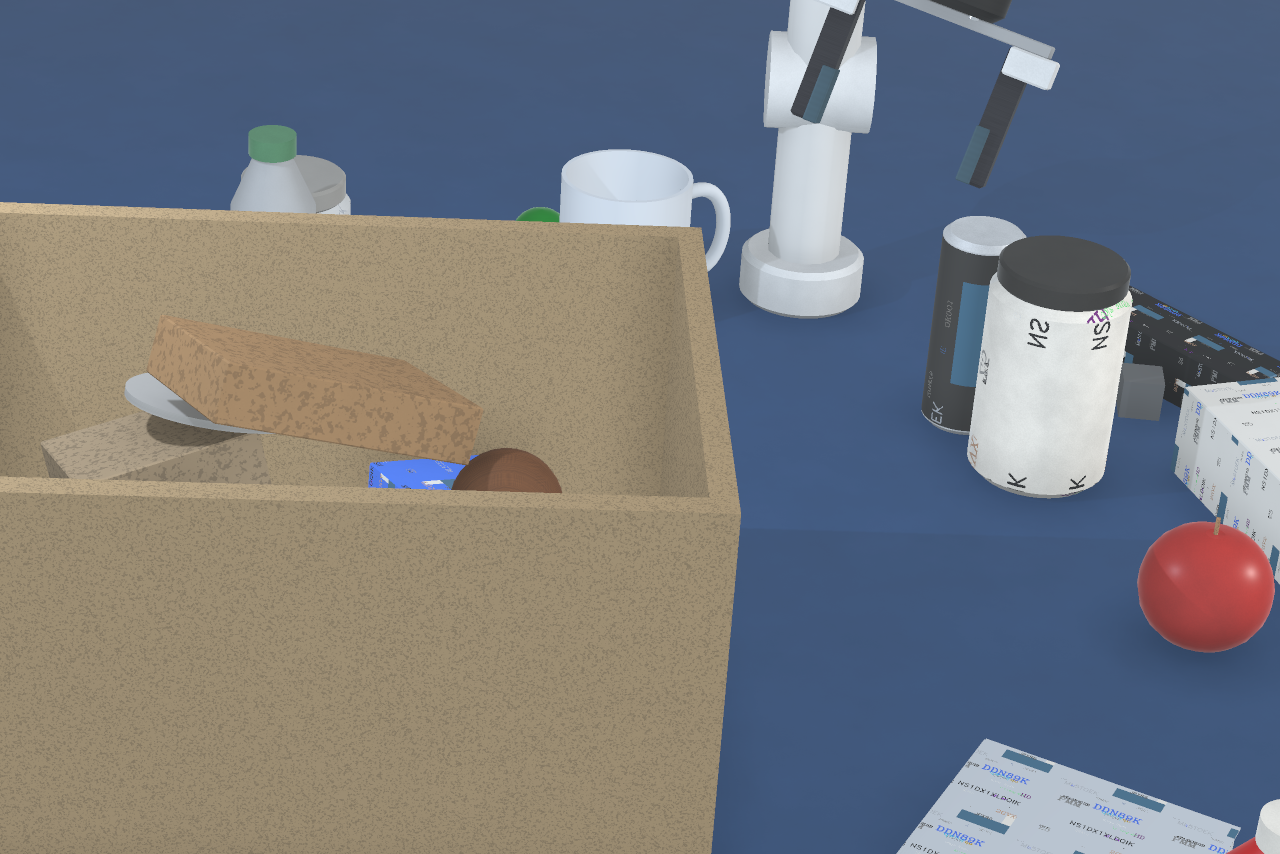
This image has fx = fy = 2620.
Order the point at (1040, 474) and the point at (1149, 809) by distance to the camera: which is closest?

point at (1149, 809)

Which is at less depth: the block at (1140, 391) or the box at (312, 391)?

box

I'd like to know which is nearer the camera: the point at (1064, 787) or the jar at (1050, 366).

point at (1064, 787)

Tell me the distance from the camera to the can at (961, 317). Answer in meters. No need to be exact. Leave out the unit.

1.6

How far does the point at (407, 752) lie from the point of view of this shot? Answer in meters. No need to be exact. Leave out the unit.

1.2

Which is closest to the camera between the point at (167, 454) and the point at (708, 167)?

point at (167, 454)

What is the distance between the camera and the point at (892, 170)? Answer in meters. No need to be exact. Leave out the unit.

2.1

